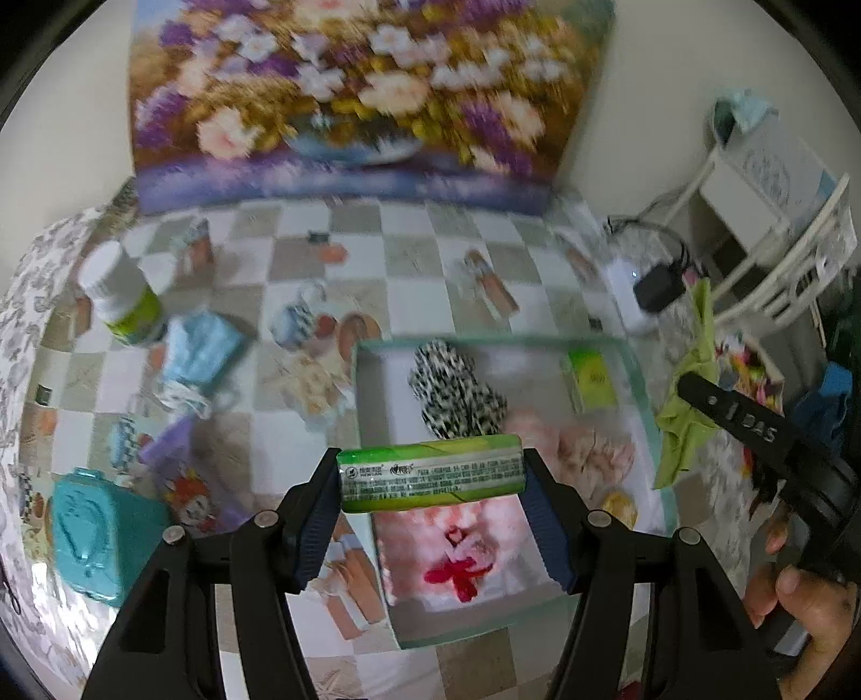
**Question:** For a grab at the centre of this view, which way should the robot correct to get the open box at [644, 411], right or left?
**Answer:** Right.

**Question:** A shout from the camera bounces off each object. Which of the green tissue pack or the leopard-print pouch sends its echo back quicker?
**Answer:** The green tissue pack.

**Question:** In a depth map from this camera where larger values mean farther, would the green tissue pack have a larger value than the leopard-print pouch?
**Answer:** No.

